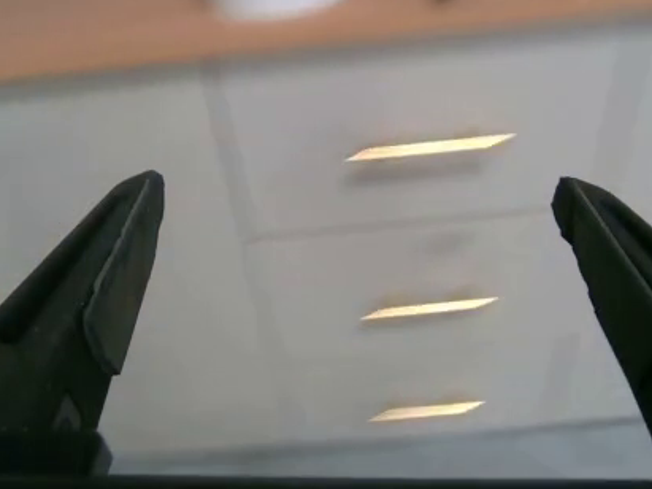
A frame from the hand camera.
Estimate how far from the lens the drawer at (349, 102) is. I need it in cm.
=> Approximately 49.7 centimetres.
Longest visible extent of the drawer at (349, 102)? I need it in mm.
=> 367 millimetres.
